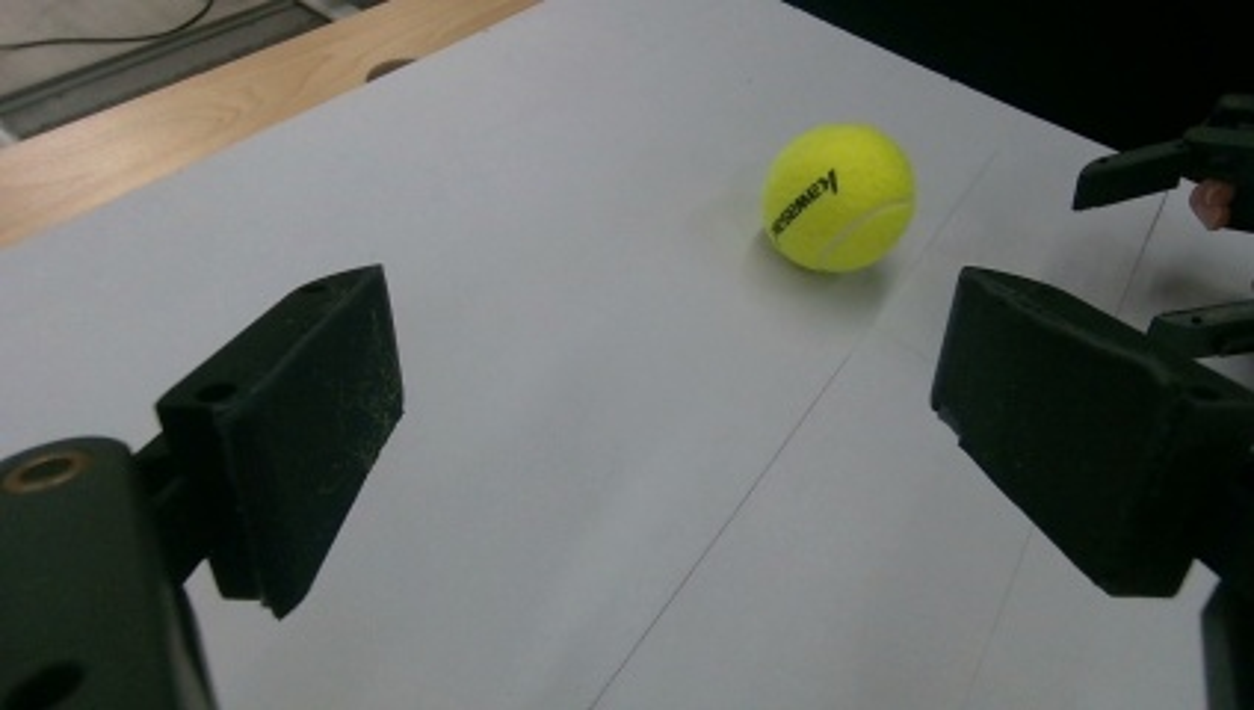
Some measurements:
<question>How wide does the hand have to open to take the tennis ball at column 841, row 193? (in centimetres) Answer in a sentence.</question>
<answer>A gripper closing on the tennis ball at column 841, row 193 needs an opening of about 6.3 cm.</answer>
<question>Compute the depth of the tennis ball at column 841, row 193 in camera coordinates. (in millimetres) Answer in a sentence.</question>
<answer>The tennis ball at column 841, row 193 has a depth from the camera of 264 mm.</answer>
